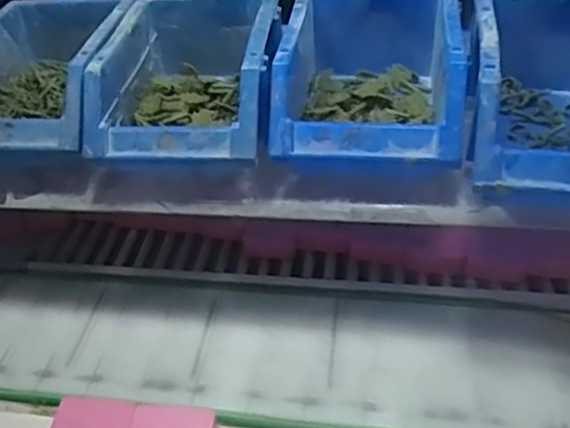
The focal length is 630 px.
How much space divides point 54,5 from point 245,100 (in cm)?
23.9

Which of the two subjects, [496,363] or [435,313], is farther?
[435,313]

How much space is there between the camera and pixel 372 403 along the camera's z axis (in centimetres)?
42.1

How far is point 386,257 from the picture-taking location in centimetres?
53.6

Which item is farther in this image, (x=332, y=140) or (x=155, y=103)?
(x=155, y=103)

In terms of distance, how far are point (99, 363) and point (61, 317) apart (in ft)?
0.20

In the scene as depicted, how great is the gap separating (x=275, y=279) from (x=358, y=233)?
81 millimetres

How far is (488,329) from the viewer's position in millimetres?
468

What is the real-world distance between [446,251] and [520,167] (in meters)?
0.14

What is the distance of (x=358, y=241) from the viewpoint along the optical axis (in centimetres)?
54.1

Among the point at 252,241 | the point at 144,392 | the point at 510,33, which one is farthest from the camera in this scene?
the point at 252,241

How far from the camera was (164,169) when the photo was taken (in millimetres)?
466

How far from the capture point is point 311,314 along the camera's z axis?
48.7cm

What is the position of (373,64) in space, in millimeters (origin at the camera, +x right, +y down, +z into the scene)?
(76, -129, 558)

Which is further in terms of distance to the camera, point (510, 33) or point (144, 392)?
point (510, 33)

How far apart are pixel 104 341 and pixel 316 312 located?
163 millimetres

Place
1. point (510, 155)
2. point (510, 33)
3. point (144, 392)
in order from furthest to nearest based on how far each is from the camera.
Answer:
point (510, 33)
point (144, 392)
point (510, 155)

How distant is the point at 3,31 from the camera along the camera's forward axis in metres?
0.52

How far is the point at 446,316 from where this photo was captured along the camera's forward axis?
1.580 feet

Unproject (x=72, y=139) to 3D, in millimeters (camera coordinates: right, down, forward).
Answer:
(-147, -52, 431)

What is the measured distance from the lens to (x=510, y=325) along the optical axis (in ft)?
1.55

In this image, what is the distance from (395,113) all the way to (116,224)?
27.1 centimetres

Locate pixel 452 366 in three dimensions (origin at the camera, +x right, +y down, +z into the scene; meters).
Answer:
(0.112, 0.103, 0.440)
